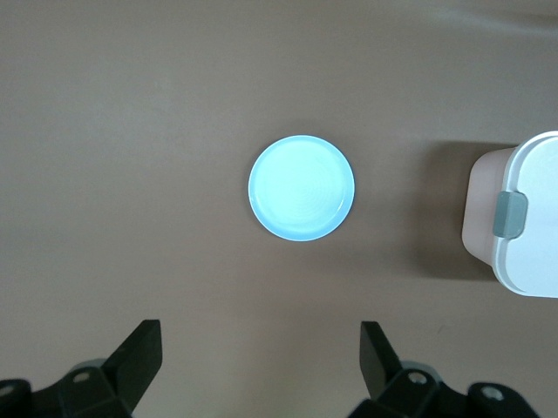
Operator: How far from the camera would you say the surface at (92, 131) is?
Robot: approx. 588 millimetres
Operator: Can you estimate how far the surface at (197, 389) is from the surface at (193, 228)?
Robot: approx. 327 millimetres
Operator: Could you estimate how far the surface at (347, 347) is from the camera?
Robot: approx. 663 millimetres
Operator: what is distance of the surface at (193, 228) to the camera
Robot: approx. 619 millimetres
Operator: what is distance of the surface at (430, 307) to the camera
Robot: approx. 654 millimetres
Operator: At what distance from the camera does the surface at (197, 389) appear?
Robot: approx. 668 millimetres
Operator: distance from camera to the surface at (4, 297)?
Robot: approx. 629 millimetres
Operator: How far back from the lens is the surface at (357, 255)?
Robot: approx. 635 millimetres
